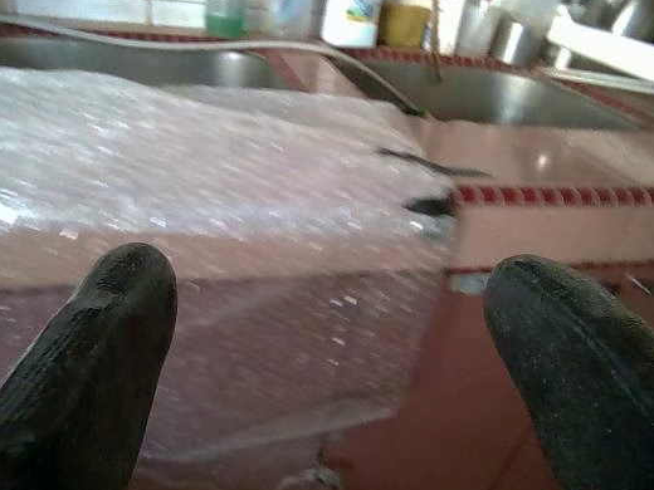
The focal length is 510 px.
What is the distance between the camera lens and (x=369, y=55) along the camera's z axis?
2.733 ft

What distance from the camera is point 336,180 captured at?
1.234ft

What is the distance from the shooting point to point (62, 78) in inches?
16.06

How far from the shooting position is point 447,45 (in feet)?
2.889

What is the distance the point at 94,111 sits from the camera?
371 millimetres

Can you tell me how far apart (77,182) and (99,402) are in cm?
29.0

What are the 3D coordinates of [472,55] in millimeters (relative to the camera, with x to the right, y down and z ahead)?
(253, -331, 904)

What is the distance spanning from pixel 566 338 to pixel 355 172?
12.46 inches

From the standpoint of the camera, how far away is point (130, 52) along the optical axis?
0.720 meters

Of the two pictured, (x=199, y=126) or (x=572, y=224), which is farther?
(x=572, y=224)

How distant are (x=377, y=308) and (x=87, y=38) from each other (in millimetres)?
573

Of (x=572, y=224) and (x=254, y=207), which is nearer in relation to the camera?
(x=254, y=207)

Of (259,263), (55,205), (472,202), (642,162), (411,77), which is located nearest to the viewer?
(55,205)

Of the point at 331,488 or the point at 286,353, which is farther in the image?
the point at 331,488

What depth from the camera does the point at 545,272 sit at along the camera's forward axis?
9.0cm

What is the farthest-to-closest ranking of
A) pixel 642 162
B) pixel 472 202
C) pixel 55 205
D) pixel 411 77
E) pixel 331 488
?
1. pixel 411 77
2. pixel 331 488
3. pixel 642 162
4. pixel 472 202
5. pixel 55 205

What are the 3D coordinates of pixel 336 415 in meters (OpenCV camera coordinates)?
(0.009, 0.178, 0.527)

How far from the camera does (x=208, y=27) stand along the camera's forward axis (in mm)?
776

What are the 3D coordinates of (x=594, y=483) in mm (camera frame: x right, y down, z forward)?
(37, 33, 71)

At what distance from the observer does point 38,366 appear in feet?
0.203

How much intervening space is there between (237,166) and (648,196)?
374 mm

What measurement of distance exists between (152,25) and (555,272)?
2.777ft

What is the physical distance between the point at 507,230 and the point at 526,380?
0.368m
